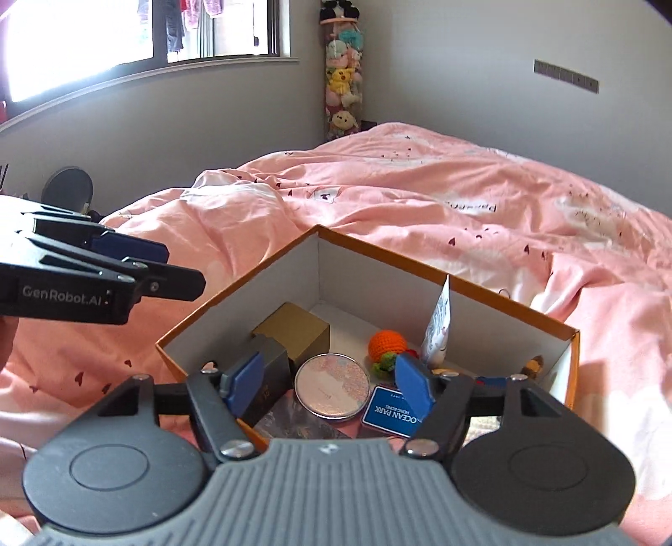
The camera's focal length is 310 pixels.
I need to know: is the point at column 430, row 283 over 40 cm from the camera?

Nope

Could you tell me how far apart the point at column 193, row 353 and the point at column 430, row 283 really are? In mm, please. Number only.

231

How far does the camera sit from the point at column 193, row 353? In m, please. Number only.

0.254

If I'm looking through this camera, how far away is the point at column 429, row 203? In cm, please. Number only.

53.7

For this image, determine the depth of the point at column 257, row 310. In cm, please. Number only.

31.3

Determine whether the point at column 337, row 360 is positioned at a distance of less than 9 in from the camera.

Nope

